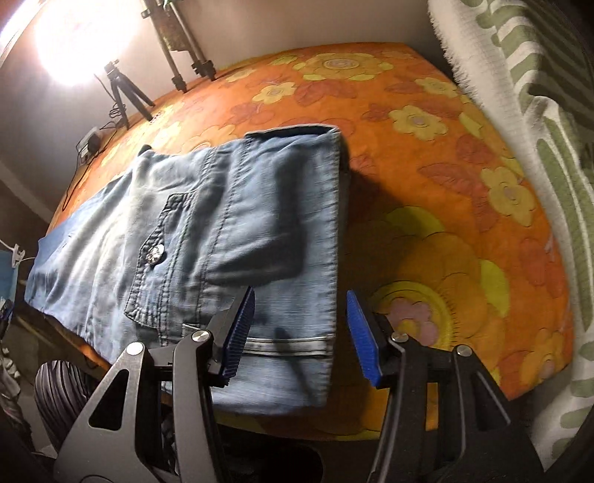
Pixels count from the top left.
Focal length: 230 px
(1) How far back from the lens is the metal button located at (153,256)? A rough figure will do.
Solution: 147 mm
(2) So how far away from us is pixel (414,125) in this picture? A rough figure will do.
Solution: 188 mm
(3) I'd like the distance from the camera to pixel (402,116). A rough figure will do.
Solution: 199 mm
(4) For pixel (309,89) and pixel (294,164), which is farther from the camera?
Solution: pixel (309,89)
